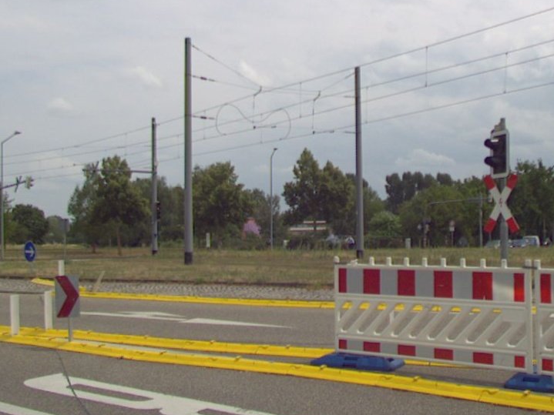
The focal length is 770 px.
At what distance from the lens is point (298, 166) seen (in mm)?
78564

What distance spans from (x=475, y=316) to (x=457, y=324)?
3.02 ft

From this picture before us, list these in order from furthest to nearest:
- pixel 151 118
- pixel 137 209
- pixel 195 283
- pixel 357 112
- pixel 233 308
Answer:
pixel 137 209 > pixel 151 118 > pixel 357 112 > pixel 195 283 > pixel 233 308

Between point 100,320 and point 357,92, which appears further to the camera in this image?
point 357,92

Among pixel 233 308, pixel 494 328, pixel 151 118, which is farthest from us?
pixel 151 118

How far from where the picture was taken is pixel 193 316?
1150 centimetres

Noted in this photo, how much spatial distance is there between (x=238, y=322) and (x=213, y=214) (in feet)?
212

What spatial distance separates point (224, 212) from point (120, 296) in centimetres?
6312

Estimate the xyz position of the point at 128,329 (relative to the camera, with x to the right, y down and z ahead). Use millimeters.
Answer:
(-1884, 1503, 9758)

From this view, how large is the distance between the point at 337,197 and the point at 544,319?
6744 cm

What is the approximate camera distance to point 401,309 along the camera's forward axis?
1163cm

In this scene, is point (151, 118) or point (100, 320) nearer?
point (100, 320)

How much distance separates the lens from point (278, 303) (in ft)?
42.9

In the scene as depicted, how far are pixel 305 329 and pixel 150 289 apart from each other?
644cm

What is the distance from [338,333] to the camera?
943cm

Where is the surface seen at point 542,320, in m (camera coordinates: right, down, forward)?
(3.50, 1.45, 10.08)

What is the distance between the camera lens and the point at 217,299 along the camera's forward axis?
1384cm

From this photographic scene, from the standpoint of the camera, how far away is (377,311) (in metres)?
11.5

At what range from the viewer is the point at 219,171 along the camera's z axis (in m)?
75.8

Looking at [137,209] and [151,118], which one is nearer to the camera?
[151,118]

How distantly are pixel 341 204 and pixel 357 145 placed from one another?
141 ft

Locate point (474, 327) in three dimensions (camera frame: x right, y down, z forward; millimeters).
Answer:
(2469, 1457, 9568)

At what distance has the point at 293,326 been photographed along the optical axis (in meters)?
10.2
